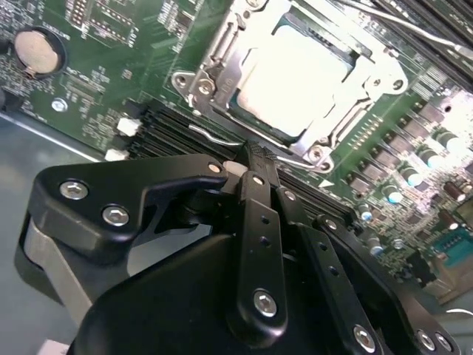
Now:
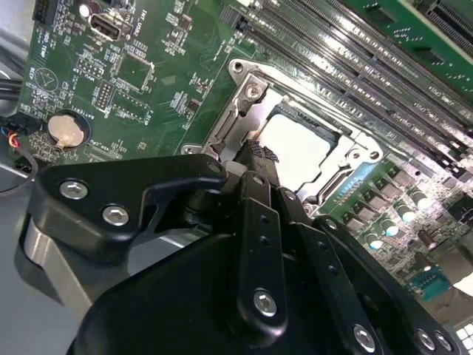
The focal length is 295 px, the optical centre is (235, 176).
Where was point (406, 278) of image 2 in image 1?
[427, 241]
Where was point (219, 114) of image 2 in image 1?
[215, 30]
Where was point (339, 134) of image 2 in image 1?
[357, 55]
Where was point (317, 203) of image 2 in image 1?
[329, 145]
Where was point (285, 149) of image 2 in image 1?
[292, 74]
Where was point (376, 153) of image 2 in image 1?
[400, 82]
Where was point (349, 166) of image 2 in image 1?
[367, 98]
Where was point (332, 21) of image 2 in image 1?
out of view
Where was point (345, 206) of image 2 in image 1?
[361, 151]
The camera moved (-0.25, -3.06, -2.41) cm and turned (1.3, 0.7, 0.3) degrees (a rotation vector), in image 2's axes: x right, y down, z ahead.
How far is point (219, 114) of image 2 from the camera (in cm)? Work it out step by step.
Match in image 1: (215, 30)
Lens distortion: small
Corrected for the turn = (215, 30) rotated by (-1.3, -0.7, -0.3) degrees = (211, 38)
Shift in y = 38 - 114 = -76 px
Pixels from centre = 38 - 176 = -138 px
Depth = (focal length * move down - pixels from centre * move ahead) / shift = (295 * (-3.06) - (-138) * (-2.41)) / (-76) = (-902.7 - 332.58) / (-76) = -1235.28 / (-76) = 16.3 cm
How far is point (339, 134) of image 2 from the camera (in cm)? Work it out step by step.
Match in image 1: (357, 55)
Lens distortion: small
Corrected for the turn = (357, 55) rotated by (-1.3, -0.7, -0.3) degrees = (351, 63)
Shift in y = 63 - 134 = -71 px
Pixels from centre = 63 - 176 = -113 px
Depth = (focal length * move down - pixels from centre * move ahead) / shift = (295 * (-3.06) - (-113) * (-2.41)) / (-71) = (-902.7 - 272.33) / (-71) = -1175.03 / (-71) = 16.5 cm
